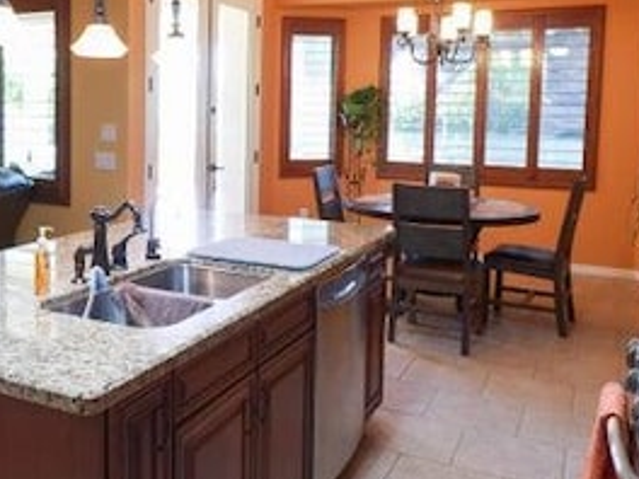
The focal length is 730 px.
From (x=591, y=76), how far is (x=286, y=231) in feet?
13.6

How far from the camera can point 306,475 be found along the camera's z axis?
2612 millimetres

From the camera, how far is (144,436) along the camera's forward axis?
1.62 meters

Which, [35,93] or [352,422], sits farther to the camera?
[35,93]

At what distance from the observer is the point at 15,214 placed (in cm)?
471

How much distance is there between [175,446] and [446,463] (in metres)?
1.80

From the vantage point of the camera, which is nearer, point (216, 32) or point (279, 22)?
point (216, 32)

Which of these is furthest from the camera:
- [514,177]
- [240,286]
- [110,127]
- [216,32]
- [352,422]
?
[514,177]

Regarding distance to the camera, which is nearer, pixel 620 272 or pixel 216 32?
pixel 216 32

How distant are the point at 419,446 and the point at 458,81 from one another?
412cm

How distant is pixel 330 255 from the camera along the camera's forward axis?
2760 millimetres

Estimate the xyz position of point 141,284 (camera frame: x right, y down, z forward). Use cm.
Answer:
(-60, 15, 242)

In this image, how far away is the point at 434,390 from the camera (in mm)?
4028

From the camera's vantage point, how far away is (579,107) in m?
6.49

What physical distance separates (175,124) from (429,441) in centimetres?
298

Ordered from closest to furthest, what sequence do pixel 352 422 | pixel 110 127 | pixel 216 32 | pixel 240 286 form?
pixel 240 286 → pixel 352 422 → pixel 110 127 → pixel 216 32

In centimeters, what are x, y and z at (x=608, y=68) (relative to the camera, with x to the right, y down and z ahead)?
(229, -142, 637)

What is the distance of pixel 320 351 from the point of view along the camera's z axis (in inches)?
103

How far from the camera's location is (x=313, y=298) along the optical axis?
2553mm

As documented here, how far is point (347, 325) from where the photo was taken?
9.46 ft

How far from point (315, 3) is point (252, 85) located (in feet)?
3.07

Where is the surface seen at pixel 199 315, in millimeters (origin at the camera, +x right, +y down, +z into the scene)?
(-328, 201, 1960)

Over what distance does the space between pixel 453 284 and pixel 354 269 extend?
1767 mm
